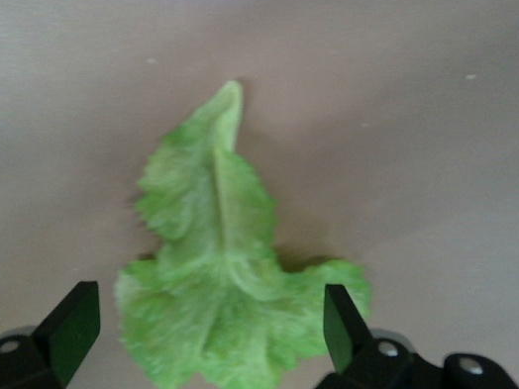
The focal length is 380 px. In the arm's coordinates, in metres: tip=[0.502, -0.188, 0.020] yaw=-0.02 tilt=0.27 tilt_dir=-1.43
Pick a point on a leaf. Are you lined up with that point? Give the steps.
Leaf: pixel (212, 309)
Spot straight below the gripper: (215, 274)
Gap right in the picture ≈ -0.002 m
Gap up in the picture ≈ -0.021 m
Picture right, in the arm's axes = (cos(yaw), sin(yaw)) = (cos(-0.02), sin(-0.02)) = (1.000, -0.020)
Picture up, in the arm's axes = (-sin(yaw), cos(yaw)) = (0.020, 1.000)
Move = gap right * picture right + gap up * picture up = -0.002 * (1.000, -0.020) + (-0.021) * (0.020, 1.000) = (-0.002, -0.021) m
Target = tip + move = (0.502, -0.188) + (-0.002, -0.021) = (0.500, -0.209) m
Distance to move = sqrt((-0.002)^2 + (-0.021)^2) = 0.021 m
Lined up (within 0.02 m)? 0.021 >= 0.02, so no
